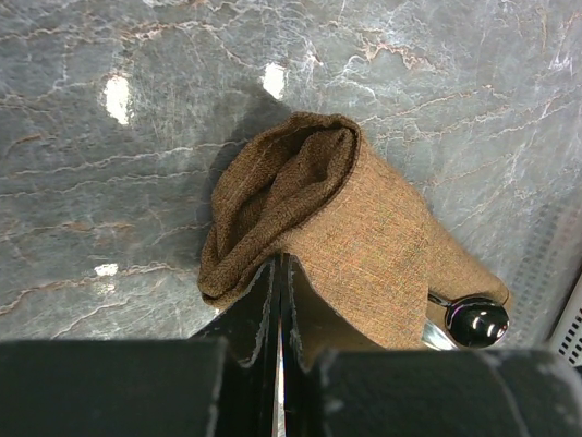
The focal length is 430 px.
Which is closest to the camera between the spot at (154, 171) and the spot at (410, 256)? Should be the spot at (154, 171).
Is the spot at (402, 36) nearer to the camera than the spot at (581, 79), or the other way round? Looks like the spot at (402, 36).
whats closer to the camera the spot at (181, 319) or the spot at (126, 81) It looks like the spot at (126, 81) is nearer.
